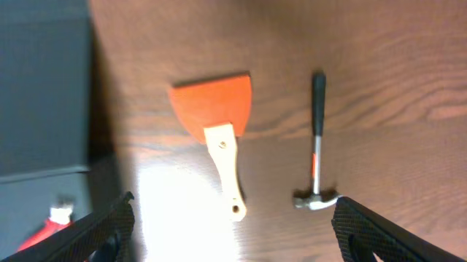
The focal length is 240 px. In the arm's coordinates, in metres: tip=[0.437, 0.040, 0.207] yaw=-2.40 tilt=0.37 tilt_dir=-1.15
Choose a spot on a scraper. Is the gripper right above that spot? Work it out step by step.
Scraper: pixel (218, 124)
Spot straight below the gripper: (212, 144)
Error right in the image ≈ 0.007 m
Error up in the image ≈ 0.024 m
Image right, in the arm's axes = (cos(yaw), sin(yaw)) = (cos(-2.40), sin(-2.40)) = (-0.737, -0.675)
Image up, in the arm's axes = (-sin(yaw), cos(yaw)) = (0.675, -0.737)
Move = error right × image right + error up × image up = 0.007 × (-0.737, -0.675) + 0.024 × (0.675, -0.737) = (0.011, -0.022) m
New position = tip + move = (0.437, 0.040) + (0.011, -0.022) = (0.448, 0.018) m
Length of the move = √(0.011² + (-0.022)²) = 0.025 m
Lined up (within 0.02 m)? 0.025 ≥ 0.02, so no
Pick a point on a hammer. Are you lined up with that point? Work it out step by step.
Hammer: pixel (317, 145)
Spot straight below the gripper: (212, 144)
Error right in the image ≈ 0.140 m
Error up in the image ≈ -0.003 m
Image right, in the arm's axes = (cos(yaw), sin(yaw)) = (cos(-2.40), sin(-2.40)) = (-0.737, -0.675)
Image up, in the arm's axes = (-sin(yaw), cos(yaw)) = (0.675, -0.737)
Move = error right × image right + error up × image up = 0.140 × (-0.737, -0.675) + (-0.003) × (0.675, -0.737) = (-0.105, -0.092) m
New position = tip + move = (0.437, 0.040) + (-0.105, -0.092) = (0.332, -0.052) m
Length of the move = √((-0.105)² + (-0.092)²) = 0.140 m
Lined up (within 0.02 m)? 0.140 ≥ 0.02, so no
